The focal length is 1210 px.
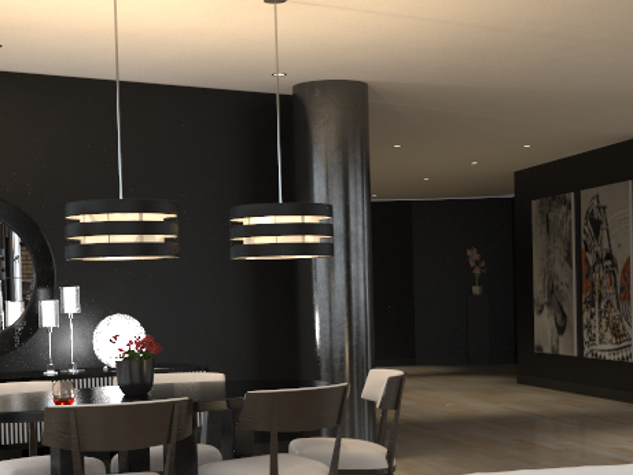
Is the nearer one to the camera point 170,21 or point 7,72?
point 170,21

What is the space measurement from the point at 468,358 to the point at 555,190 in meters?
5.79

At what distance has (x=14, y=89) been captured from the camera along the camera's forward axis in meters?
8.01

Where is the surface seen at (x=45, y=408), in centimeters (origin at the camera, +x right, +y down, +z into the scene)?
(-109, 69, 483)

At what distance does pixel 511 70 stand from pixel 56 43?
10.4 feet

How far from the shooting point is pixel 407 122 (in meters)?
11.0

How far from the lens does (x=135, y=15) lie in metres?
6.57

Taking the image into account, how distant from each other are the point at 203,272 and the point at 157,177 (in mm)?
758

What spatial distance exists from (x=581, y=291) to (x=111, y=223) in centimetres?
922

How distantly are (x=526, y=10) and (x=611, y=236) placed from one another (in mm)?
6683

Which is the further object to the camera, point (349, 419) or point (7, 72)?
point (349, 419)

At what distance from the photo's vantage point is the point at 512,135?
39.7ft

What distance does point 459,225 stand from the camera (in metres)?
20.1

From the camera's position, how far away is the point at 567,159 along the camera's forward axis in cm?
1416

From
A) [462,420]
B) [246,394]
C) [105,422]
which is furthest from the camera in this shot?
[462,420]

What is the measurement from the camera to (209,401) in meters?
5.28

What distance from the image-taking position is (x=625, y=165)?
1277 cm

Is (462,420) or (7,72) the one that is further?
(462,420)

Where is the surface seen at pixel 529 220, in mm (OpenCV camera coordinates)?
(2659, -204, 15285)

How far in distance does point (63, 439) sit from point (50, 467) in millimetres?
997

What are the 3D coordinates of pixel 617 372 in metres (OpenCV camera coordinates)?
(3.21, 1.45, 12.93)

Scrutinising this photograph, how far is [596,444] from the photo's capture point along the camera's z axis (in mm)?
9375

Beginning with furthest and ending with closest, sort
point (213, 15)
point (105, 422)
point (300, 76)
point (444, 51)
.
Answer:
point (300, 76) → point (444, 51) → point (213, 15) → point (105, 422)
